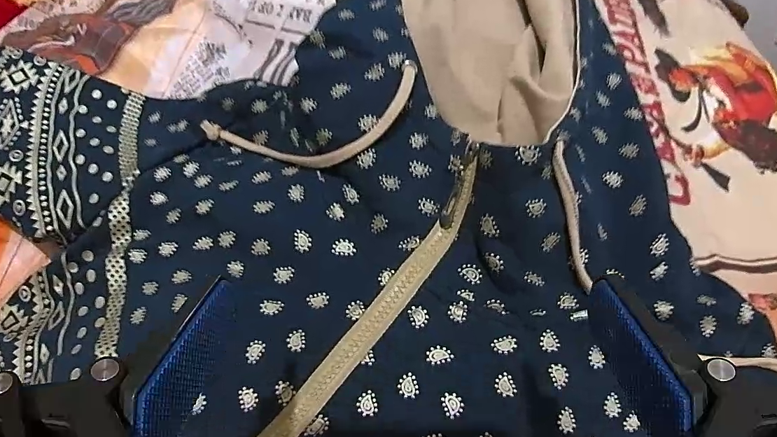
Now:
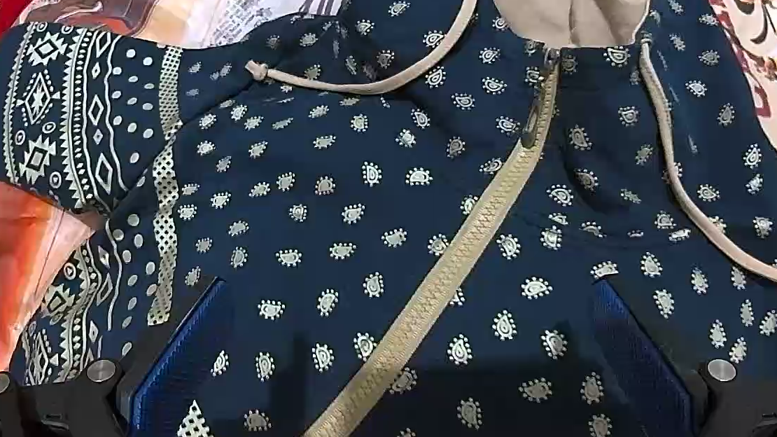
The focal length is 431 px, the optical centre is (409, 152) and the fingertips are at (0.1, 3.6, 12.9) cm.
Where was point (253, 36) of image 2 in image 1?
[210, 96]
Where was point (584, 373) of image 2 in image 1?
[477, 432]
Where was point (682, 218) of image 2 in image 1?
[585, 299]
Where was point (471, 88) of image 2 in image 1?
[398, 171]
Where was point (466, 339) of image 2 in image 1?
[374, 394]
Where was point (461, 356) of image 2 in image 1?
[368, 409]
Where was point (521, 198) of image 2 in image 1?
[433, 274]
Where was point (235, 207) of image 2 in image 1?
[180, 257]
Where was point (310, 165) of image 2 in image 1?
[249, 227]
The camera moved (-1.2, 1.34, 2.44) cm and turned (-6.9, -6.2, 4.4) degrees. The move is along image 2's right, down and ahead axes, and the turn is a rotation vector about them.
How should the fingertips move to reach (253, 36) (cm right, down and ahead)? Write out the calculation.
In image 1: (210, 96)
Lens distortion: too large to triangulate
Depth ~ 28.8 cm
Right of the camera ~ -11.2 cm
Down from the camera ~ -8.4 cm
Offset = (right, down, depth) - fingertips = (-11.2, -8.4, 28.8) - (0.1, 3.6, 12.9) = (-11.3, -12.0, 15.9) cm
Between the fingers? no
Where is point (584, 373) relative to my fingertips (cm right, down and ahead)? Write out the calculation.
In image 1: (477, 432)
Lens distortion: too large to triangulate
Depth ~ 14.2 cm
Right of the camera ~ 6.8 cm
Down from the camera ~ 8.6 cm
Offset = (right, down, depth) - fingertips = (6.8, 8.6, 14.2) - (0.1, 3.6, 12.9) = (6.7, 5.0, 1.3) cm
Between the fingers? no
